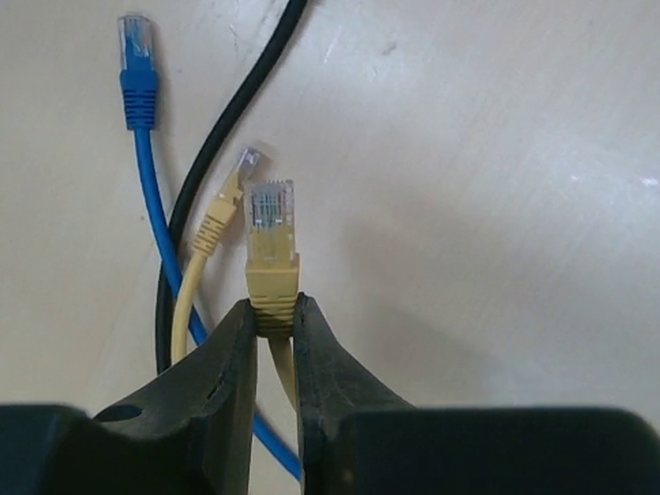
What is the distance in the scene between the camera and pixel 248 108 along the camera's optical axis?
20.6cm

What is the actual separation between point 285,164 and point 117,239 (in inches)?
3.19

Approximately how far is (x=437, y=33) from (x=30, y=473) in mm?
190

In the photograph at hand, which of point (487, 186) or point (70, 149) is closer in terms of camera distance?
point (487, 186)

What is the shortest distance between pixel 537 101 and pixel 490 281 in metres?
0.065

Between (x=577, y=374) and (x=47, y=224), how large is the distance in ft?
0.734

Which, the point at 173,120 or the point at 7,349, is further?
the point at 7,349

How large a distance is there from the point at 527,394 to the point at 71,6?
236mm

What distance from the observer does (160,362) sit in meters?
0.224

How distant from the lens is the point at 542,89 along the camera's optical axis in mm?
187

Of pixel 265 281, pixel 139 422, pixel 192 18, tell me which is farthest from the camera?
pixel 192 18

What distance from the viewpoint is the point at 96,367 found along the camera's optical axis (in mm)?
237

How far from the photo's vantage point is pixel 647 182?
18.5 cm

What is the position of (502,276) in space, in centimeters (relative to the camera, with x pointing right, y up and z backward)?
(6.2, -1.0, -19.8)

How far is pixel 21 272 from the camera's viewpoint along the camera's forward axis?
9.35 inches

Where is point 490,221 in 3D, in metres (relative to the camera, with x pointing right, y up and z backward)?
(0.057, 0.009, -0.196)

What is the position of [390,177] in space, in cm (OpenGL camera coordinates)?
(2.2, 2.6, -20.0)

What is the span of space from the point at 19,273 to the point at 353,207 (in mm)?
157

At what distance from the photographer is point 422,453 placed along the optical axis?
0.033m

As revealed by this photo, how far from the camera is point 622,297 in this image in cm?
19.2

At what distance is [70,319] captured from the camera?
0.775 ft

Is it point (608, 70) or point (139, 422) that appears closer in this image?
point (139, 422)

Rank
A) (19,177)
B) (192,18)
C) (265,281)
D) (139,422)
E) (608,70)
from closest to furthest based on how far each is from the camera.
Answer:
(139,422)
(265,281)
(608,70)
(192,18)
(19,177)
